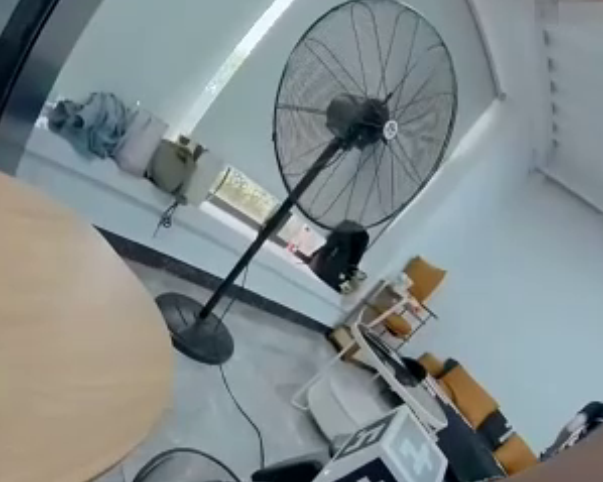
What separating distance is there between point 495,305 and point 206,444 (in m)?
3.044

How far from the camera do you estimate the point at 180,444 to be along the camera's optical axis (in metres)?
0.655

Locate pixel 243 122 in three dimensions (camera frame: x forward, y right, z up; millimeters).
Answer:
(1593, -278, 619)

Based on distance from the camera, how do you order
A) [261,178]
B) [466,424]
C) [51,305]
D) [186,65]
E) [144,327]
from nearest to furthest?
[51,305] < [144,327] < [186,65] < [261,178] < [466,424]

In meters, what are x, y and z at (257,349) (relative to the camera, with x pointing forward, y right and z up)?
(1.491, -0.217, -0.553)

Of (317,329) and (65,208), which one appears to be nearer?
(65,208)

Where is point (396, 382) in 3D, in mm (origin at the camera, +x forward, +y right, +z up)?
(1048, 367, -494)

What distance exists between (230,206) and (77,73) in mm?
1045

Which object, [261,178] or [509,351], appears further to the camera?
[509,351]

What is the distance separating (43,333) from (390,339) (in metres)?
2.806

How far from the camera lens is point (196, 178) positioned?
1.370m

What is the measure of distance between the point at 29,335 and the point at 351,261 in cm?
227.0

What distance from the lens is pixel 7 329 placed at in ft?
0.553

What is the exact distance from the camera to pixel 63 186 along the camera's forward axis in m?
1.032

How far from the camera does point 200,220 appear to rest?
57.82 inches

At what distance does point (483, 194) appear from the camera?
2.841m

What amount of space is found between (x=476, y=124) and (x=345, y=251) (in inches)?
64.68

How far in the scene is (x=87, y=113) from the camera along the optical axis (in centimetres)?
99.2

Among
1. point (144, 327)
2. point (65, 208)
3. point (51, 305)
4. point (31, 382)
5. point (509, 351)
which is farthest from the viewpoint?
point (509, 351)

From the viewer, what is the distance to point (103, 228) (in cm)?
120.5

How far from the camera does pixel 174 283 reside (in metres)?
1.476

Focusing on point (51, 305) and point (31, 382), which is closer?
point (31, 382)

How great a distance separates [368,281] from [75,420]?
2.523 meters
